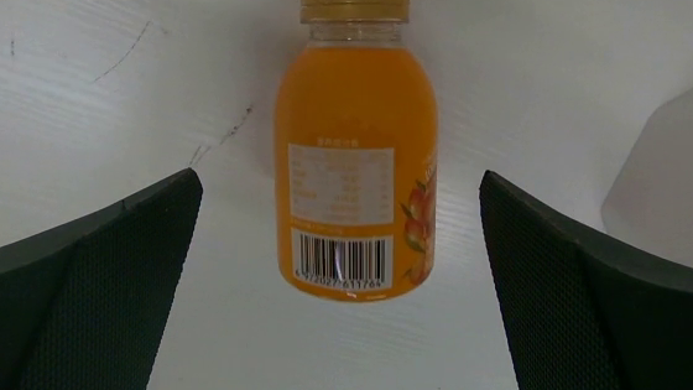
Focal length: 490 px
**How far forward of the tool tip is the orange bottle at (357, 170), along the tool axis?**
The orange bottle at (357, 170) is 0.009 meters ahead.

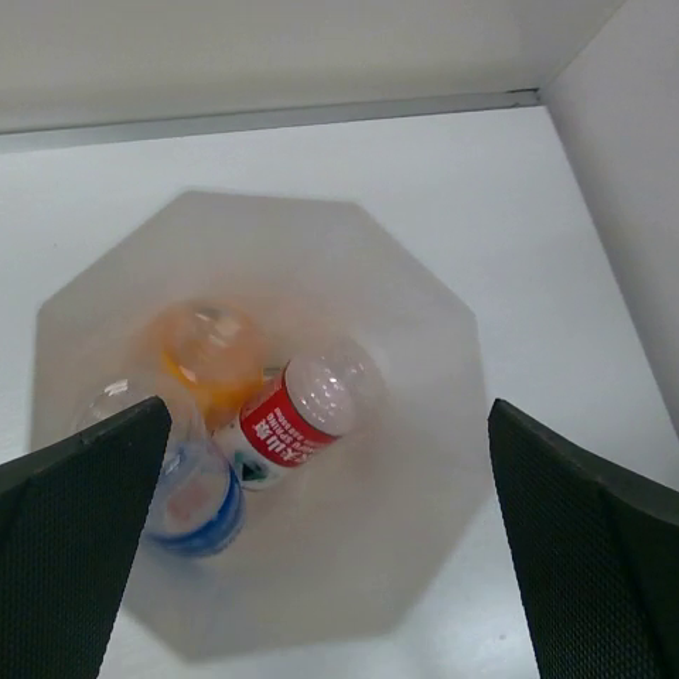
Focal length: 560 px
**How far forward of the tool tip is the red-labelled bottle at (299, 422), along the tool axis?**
The red-labelled bottle at (299, 422) is 0.111 meters ahead.

